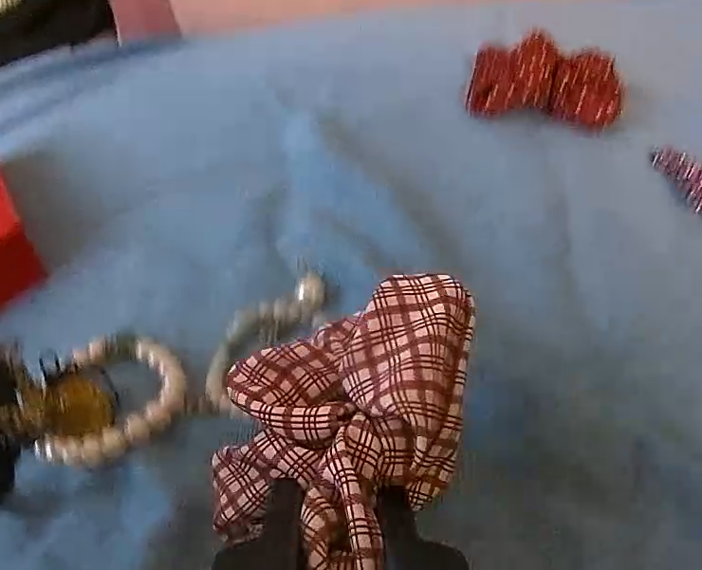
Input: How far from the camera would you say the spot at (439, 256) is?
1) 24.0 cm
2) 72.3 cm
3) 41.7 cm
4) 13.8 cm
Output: 1
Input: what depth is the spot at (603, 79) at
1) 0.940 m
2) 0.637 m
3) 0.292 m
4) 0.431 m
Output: 3
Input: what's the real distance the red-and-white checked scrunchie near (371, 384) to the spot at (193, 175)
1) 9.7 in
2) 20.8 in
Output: 1
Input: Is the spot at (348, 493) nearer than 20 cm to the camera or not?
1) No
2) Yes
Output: 2
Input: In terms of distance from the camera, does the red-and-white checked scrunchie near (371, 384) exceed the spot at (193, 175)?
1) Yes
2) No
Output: 2
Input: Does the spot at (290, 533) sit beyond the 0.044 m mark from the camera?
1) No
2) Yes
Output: 2
